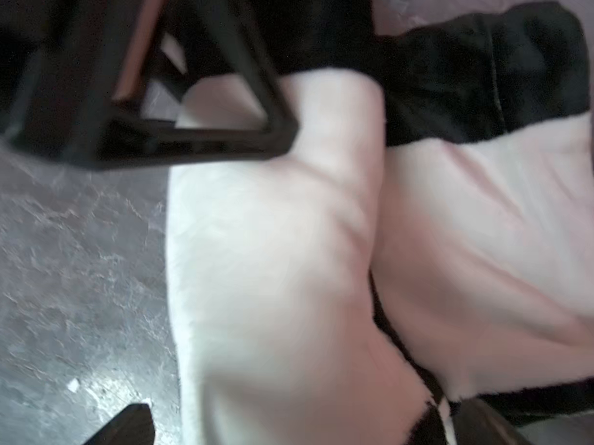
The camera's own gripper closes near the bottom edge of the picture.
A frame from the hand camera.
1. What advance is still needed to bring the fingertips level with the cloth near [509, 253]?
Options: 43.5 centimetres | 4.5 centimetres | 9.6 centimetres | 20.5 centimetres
9.6 centimetres
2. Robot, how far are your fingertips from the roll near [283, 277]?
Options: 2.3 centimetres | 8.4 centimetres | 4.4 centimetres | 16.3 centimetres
4.4 centimetres
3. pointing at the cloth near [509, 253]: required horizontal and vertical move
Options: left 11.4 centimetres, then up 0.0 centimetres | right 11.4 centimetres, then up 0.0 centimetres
right 11.4 centimetres, then up 0.0 centimetres
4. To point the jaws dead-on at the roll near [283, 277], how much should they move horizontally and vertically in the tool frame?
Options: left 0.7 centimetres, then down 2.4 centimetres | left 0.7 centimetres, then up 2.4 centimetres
left 0.7 centimetres, then up 2.4 centimetres
